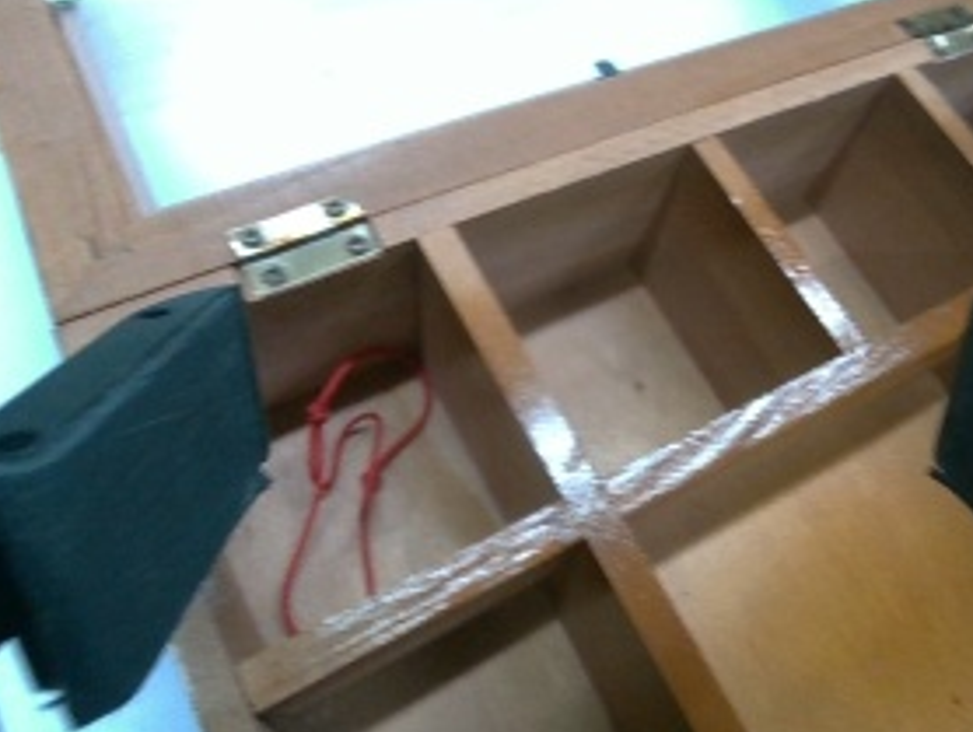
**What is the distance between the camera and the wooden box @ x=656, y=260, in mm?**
It's about 196 mm away.

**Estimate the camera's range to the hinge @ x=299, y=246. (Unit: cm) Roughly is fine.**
Around 14 cm.

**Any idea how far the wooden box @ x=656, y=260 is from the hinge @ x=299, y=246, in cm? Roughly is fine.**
It's about 9 cm.

